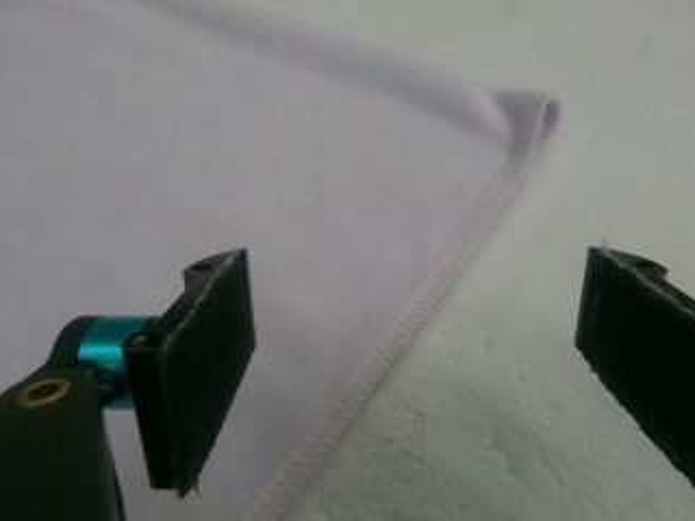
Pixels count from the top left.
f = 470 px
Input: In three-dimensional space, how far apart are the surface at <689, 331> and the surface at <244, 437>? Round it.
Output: 10 centimeters
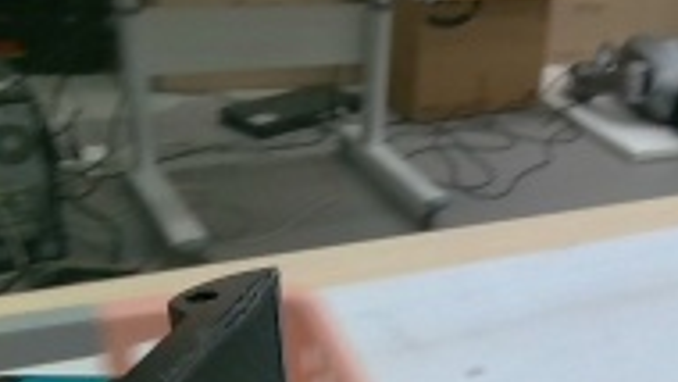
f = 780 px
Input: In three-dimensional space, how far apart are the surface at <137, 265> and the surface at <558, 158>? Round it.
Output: 126 centimeters
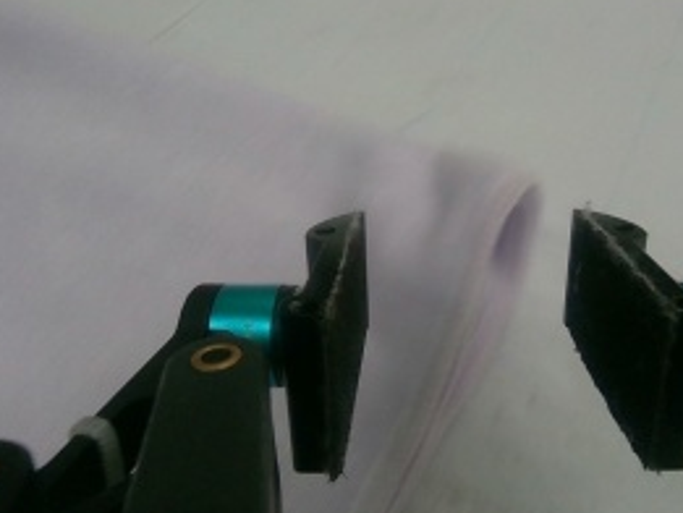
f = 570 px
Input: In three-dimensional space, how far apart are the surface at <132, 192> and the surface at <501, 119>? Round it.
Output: 13 centimeters
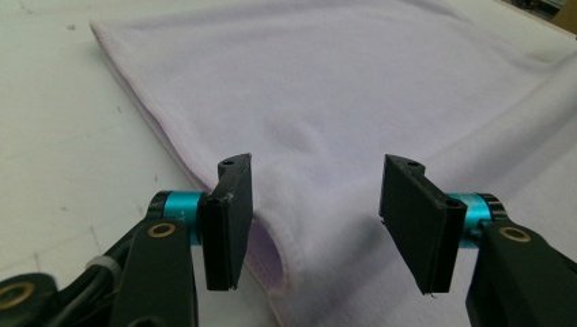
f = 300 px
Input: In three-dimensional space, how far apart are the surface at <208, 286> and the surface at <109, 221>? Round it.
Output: 8 centimeters
